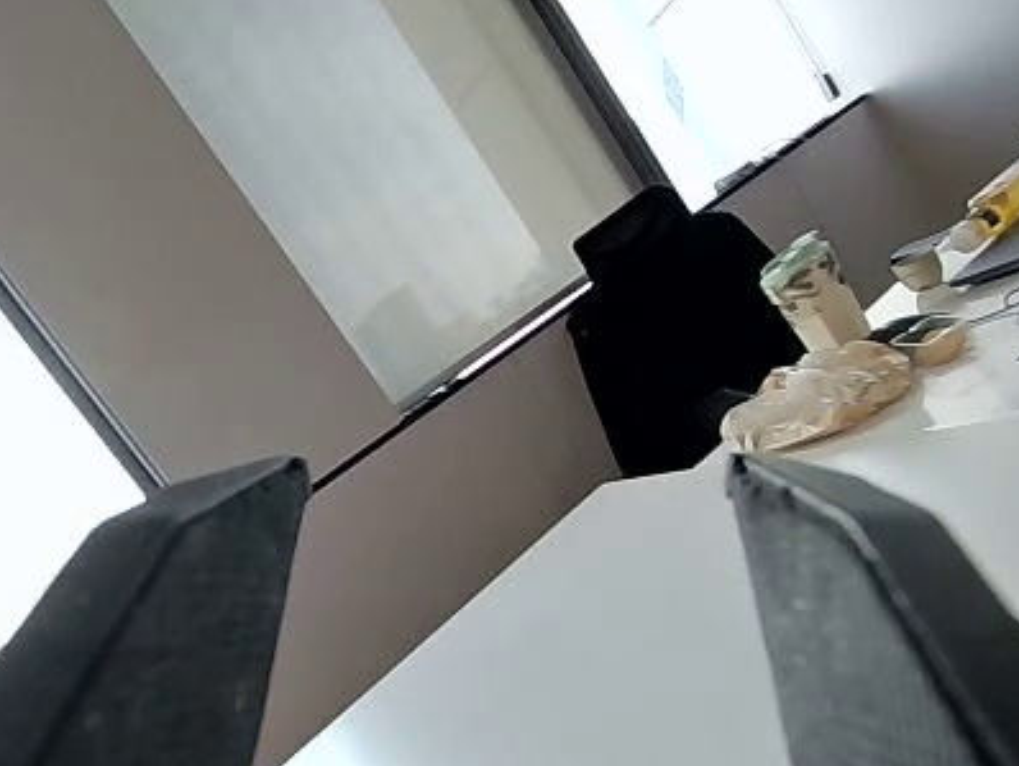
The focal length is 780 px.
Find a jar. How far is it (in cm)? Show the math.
Position in the image: (807, 288)
Edge pixels: (784, 313), (843, 282)
Size in the image = √((843 - 784)² + (313 - 282)²) = 67 px
Real size ≈ 6.8 cm
Distance from the camera = focal length · real size / size in the image = 780 · 6.8 / 67 = 79.2 cm
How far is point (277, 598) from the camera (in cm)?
9.1
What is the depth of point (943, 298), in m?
0.91
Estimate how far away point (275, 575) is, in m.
0.09
